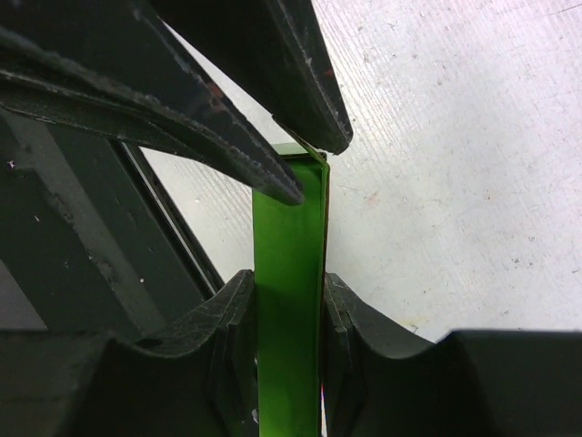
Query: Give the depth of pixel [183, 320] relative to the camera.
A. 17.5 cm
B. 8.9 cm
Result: B
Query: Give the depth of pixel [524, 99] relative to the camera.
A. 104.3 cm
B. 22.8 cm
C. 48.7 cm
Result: B
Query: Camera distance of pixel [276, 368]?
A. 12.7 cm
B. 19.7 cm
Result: A
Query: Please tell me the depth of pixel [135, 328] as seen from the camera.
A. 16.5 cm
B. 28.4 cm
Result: B
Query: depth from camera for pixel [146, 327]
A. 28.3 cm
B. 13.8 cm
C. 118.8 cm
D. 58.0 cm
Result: A
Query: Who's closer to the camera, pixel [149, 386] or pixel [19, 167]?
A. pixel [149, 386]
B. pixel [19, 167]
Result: A
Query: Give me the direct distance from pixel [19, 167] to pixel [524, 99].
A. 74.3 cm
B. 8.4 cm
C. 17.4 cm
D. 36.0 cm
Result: D
